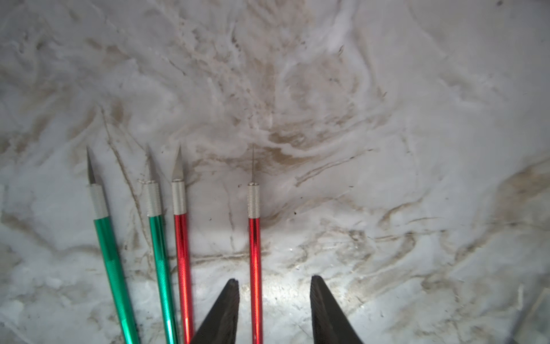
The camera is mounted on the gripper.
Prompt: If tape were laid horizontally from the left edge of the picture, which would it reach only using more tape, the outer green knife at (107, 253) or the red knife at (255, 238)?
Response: The red knife.

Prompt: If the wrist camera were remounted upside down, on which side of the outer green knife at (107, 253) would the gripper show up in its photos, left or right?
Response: Left.

